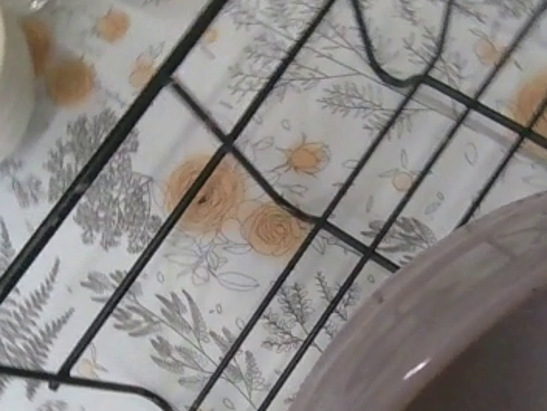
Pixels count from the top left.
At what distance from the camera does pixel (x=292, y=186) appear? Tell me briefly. Looks like 29.9 cm.
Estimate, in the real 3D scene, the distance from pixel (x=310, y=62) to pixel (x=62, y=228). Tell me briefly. Best guess: 15.5 cm.
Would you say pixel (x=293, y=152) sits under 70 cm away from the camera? yes
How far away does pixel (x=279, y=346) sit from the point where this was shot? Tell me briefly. Looks like 27.6 cm.
